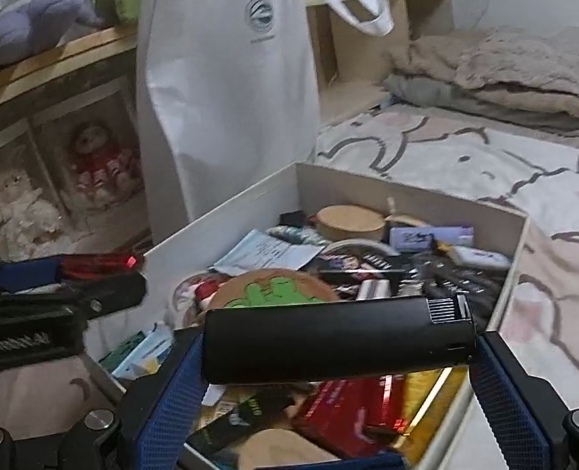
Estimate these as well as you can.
Would you say the point at [564, 69] or the point at [152, 242] is farther from the camera? Answer in JSON.
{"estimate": "point at [564, 69]"}

Estimate how far from the lens the point at [524, 184] is. In centimetres, please. Answer in JSON.
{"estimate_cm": 55.8}

Please compute the straight-line distance between the point at [44, 320] and the point at [36, 110]. In centimetres, please. Answer in JSON.
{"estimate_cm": 50.4}

Which is the more faraway one, the point at [44, 320] or the point at [539, 194]? Answer in JSON.
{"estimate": "point at [539, 194]"}

In this photo, does the point at [36, 110] lie less than 100 centimetres from the point the shot was taken from? Answer in JSON.
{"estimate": true}

